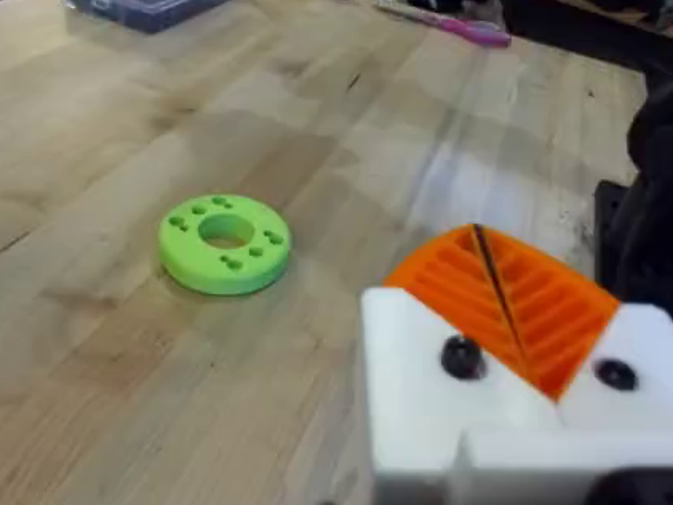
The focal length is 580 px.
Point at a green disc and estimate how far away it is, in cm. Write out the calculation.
Position in the image: (223, 234)
Opposite edges: (160, 245), (290, 245)
Size in the image = 290 − 160 = 130 px
Real size ≈ 8.6 cm
Depth = focal length × real size / size in the image = 580 × 8.6 / 130 = 38.4 cm
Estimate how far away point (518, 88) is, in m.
0.750
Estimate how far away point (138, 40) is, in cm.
66.7
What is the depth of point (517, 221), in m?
0.510
